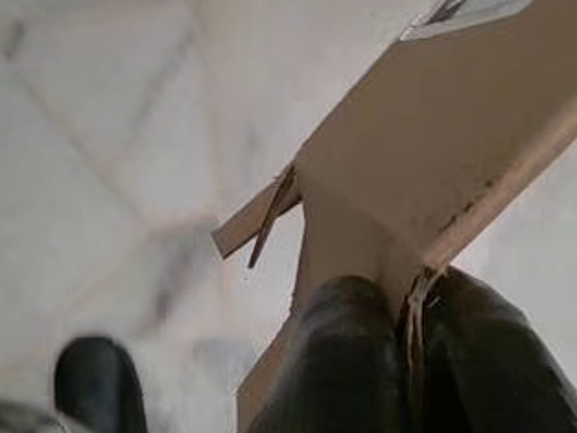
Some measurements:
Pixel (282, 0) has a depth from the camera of 68.0 cm.
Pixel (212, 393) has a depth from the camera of 65.2 cm.
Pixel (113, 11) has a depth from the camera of 65.7 cm.
